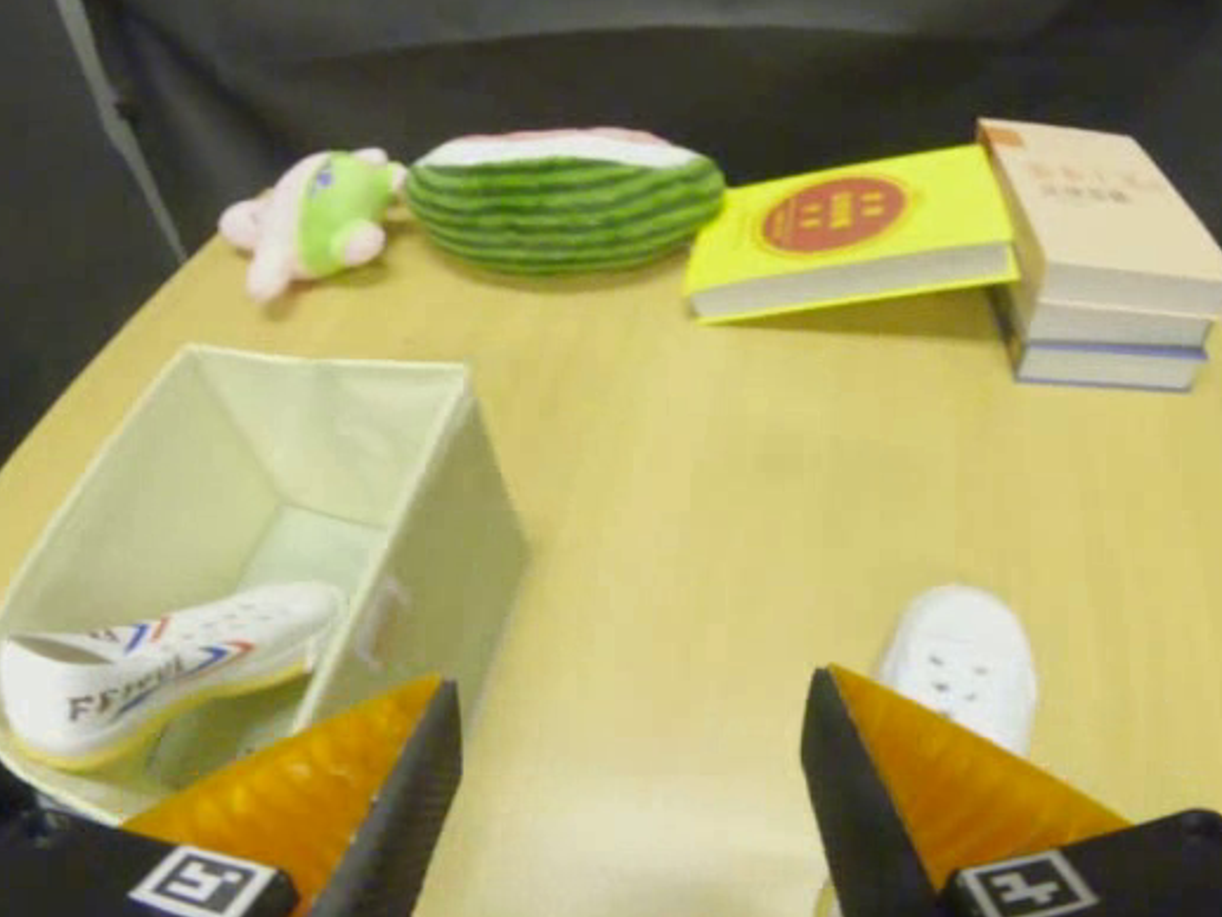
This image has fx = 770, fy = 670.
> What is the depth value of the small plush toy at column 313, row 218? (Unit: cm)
Around 69.6 centimetres.
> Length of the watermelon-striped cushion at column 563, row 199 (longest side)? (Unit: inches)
Around 11.4 inches.
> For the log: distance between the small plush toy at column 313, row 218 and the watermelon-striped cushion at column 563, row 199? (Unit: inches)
Around 10.5 inches.
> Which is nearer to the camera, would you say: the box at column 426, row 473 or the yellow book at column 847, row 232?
The box.
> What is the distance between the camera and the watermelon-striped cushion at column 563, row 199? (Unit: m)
Around 0.627 metres.
